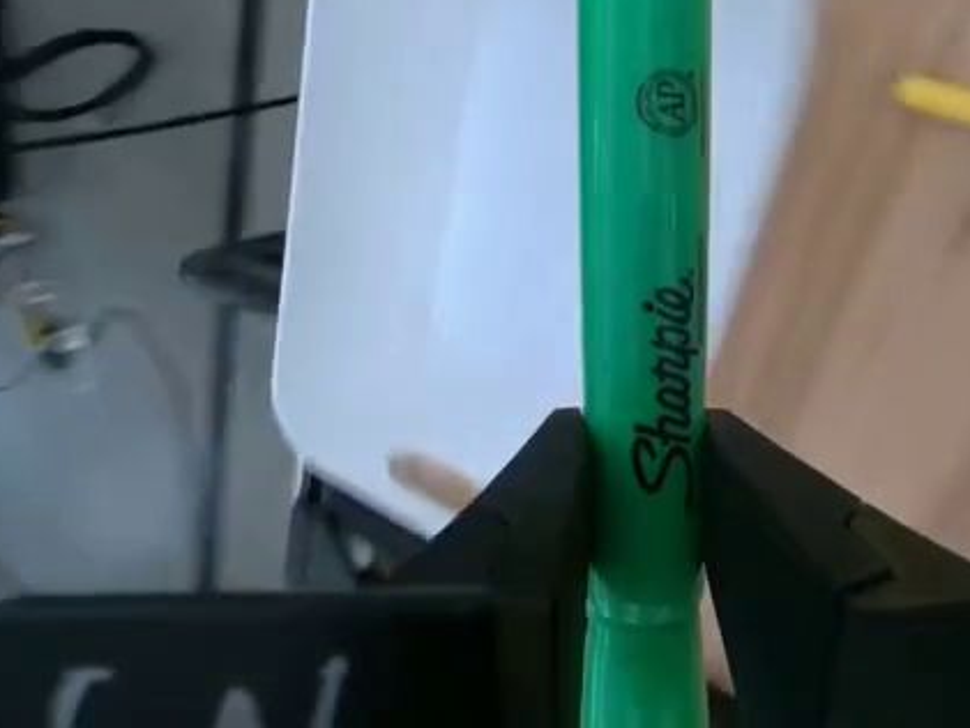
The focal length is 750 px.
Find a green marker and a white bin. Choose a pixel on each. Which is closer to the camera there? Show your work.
Green marker: pixel (641, 199), depth ≈ 8.7 cm
White bin: pixel (459, 199), depth ≈ 28.7 cm
Compare the depths: 8.7 < 28.7
Closer to the camera: green marker
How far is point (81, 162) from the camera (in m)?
1.64
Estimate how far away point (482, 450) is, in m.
0.28
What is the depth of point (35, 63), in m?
1.62
